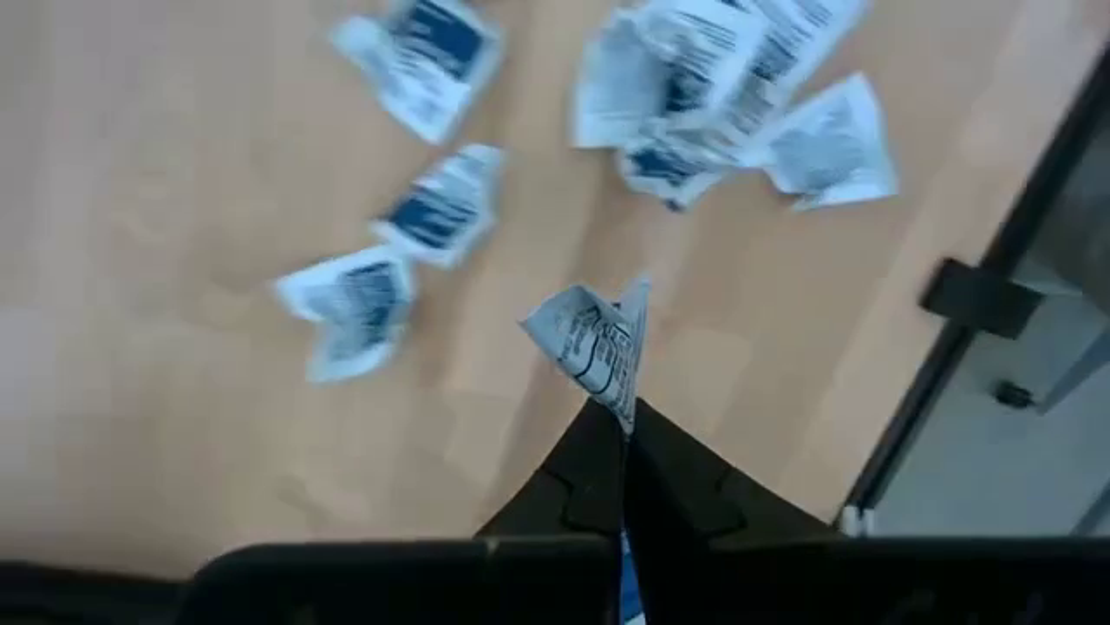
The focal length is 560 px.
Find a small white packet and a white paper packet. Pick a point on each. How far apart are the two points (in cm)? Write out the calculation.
Small white packet: pixel (441, 219), depth ≈ 20.2 cm
White paper packet: pixel (602, 344), depth ≈ 10.2 cm
Offset across the image ≈ 6.5 cm
Depth offset = 20.2 − 10.2 = 10.0 cm
Distance = √(offset across the image² + depth offset²) = √(6.5² + 10.0²) = 11.9 cm
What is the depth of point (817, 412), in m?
0.265
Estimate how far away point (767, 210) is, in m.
0.226
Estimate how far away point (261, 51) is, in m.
0.182
